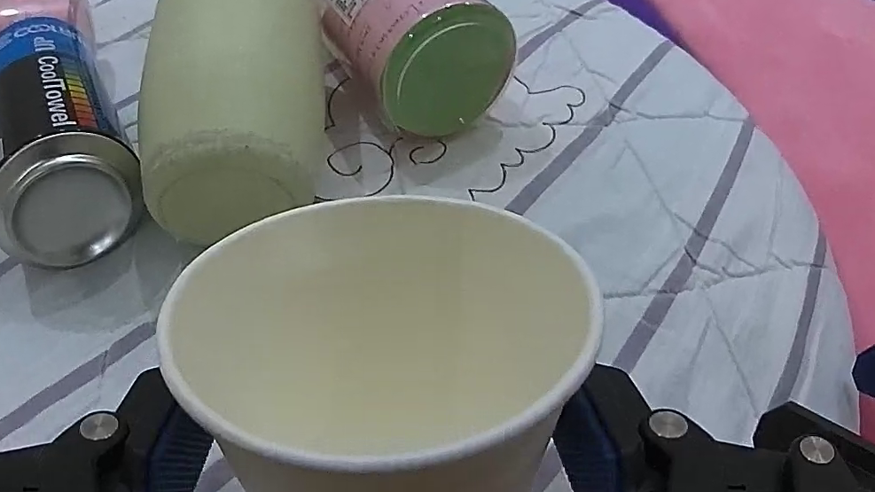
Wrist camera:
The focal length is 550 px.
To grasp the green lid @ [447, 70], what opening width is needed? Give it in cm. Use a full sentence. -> The real width of the green lid @ [447, 70] is roughly 6.1 cm.
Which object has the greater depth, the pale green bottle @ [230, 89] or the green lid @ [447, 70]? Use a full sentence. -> Comparing the pale green bottle @ [230, 89] with the green lid @ [447, 70], the object at greater depth is the green lid.
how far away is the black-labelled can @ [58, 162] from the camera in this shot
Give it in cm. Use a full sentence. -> The z-distance from the camera to the black-labelled can @ [58, 162] is 15.9 cm.
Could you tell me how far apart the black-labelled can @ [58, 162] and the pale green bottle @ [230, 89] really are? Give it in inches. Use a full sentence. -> distance from the black-labelled can @ [58, 162] to the pale green bottle @ [230, 89] is roughly 2.5 in
